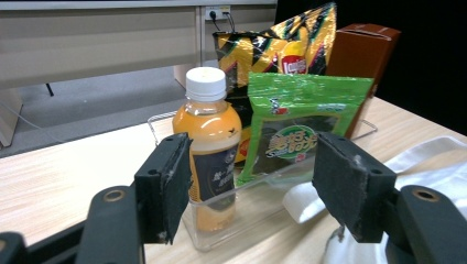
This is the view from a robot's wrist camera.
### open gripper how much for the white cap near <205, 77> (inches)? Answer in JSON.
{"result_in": 1.1}

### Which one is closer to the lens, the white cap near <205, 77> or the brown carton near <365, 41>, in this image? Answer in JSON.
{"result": "white cap"}

